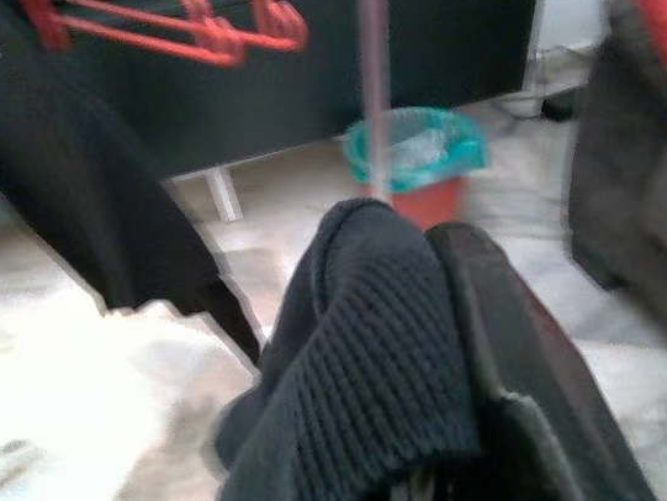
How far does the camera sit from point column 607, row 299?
Close to 101.1 cm.
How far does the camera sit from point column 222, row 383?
Close to 94.9 cm.
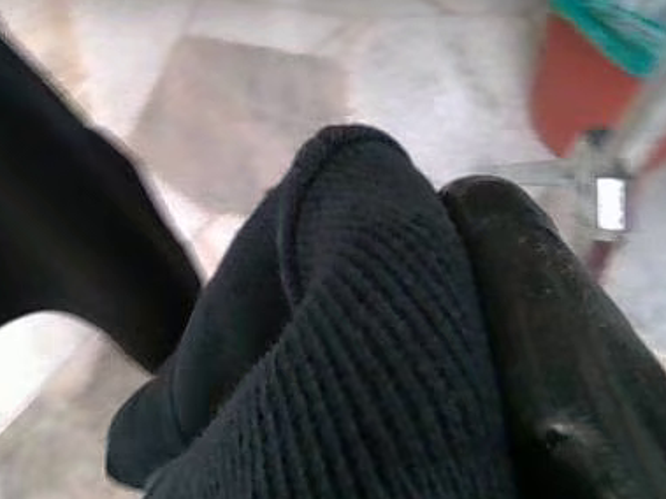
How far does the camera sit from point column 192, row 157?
Close to 86.0 cm.
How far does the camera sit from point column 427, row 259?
Close to 6.4 cm.
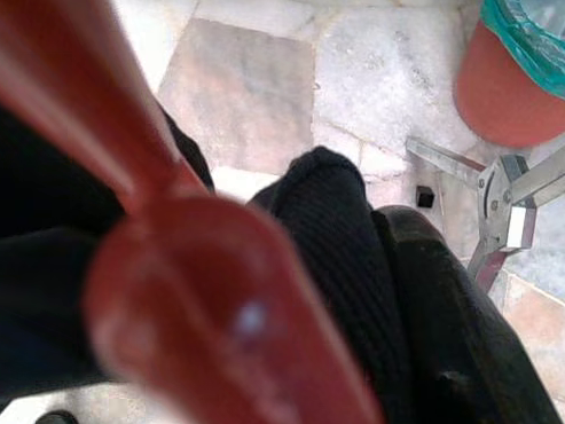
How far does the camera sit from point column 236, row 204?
Close to 7.3 cm.
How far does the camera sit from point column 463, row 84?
Close to 70.6 cm.
